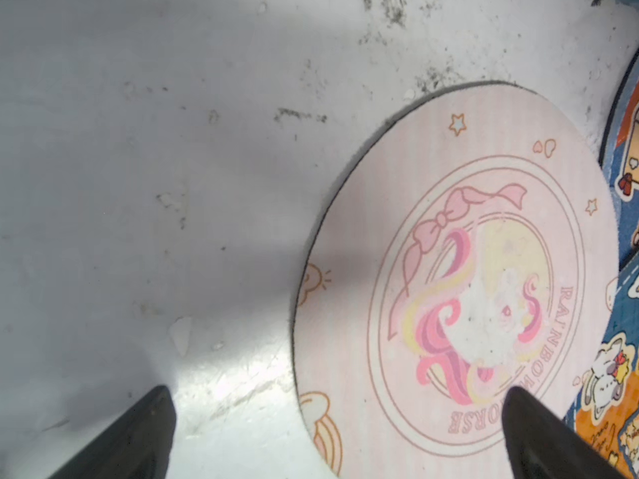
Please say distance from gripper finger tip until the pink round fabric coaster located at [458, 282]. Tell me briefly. The pink round fabric coaster located at [458, 282] is 0.070 metres away.
